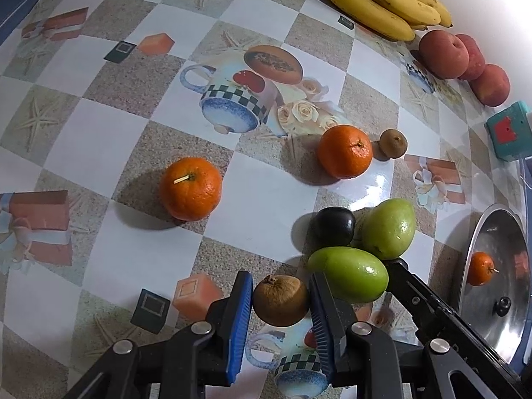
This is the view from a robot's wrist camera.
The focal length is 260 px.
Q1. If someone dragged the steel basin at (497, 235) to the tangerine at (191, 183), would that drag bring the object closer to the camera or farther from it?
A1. closer

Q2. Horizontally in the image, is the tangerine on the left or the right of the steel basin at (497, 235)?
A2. left

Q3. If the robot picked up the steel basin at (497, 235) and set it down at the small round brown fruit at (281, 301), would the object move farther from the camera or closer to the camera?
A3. closer

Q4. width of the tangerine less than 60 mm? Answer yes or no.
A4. yes

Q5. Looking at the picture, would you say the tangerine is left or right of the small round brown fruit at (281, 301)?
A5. left

